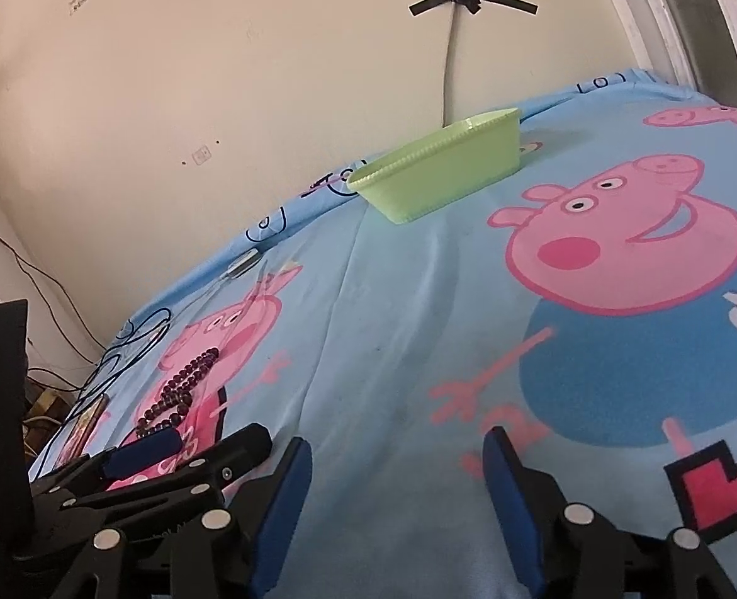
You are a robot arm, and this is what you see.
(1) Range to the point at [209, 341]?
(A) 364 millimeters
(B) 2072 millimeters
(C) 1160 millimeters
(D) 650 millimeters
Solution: A
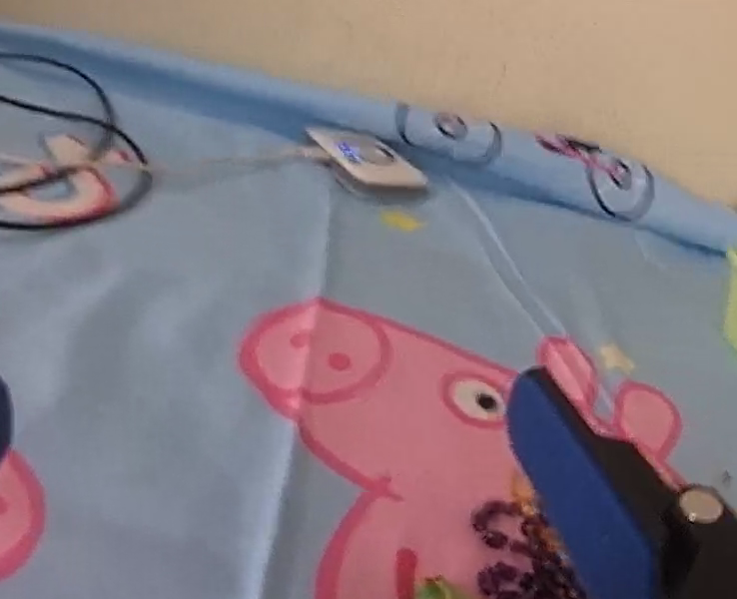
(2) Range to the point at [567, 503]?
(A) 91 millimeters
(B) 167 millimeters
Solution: A
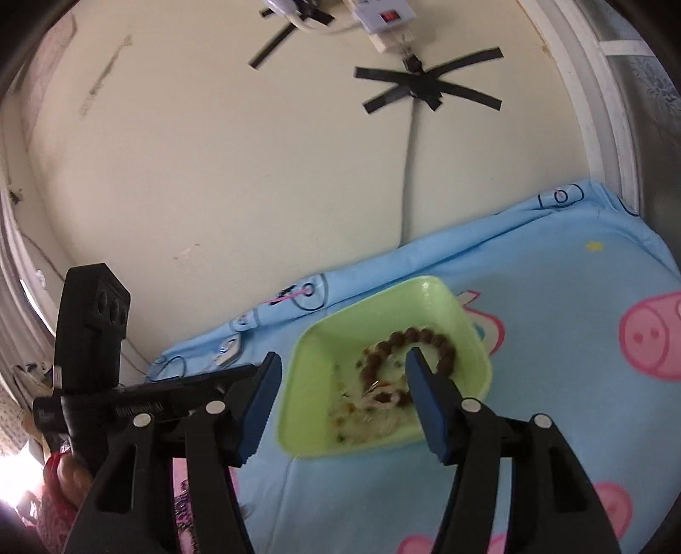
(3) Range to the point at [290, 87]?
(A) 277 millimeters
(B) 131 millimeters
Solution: A
